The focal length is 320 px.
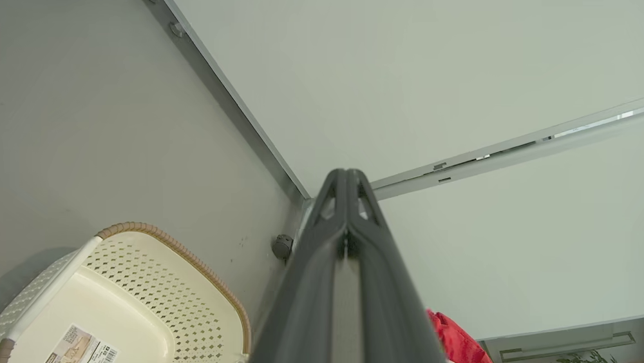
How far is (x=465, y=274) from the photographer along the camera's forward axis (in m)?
1.129

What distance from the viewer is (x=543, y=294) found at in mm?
1140

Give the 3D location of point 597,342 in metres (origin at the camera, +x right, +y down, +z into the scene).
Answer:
(3.388, 1.998, 3.696)

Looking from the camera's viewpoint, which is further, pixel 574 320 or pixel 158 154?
pixel 574 320

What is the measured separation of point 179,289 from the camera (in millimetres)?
498

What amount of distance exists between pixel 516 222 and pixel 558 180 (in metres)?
0.181

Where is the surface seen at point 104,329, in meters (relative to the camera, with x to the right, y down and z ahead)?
(-0.313, 0.214, 0.468)

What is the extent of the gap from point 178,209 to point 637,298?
1.562m

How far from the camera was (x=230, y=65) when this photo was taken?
75.2cm

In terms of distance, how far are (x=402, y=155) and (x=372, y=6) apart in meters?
0.386

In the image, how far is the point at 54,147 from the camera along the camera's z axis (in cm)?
47.8

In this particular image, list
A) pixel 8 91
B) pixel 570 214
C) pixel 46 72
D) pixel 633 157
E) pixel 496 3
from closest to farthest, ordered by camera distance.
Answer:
1. pixel 8 91
2. pixel 46 72
3. pixel 496 3
4. pixel 633 157
5. pixel 570 214

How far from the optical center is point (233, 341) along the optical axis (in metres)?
0.514

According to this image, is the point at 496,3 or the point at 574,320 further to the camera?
the point at 574,320

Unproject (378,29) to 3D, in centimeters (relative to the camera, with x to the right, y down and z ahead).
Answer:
(12.1, -32.4, 65.0)

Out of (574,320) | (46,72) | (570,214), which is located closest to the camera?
(46,72)

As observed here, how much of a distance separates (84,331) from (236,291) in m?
0.311

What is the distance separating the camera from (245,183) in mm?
854

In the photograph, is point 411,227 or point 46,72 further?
point 411,227

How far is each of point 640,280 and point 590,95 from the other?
0.821 metres

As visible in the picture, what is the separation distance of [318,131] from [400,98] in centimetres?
22.9

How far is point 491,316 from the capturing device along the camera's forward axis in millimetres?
1275

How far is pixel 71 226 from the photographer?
0.476m
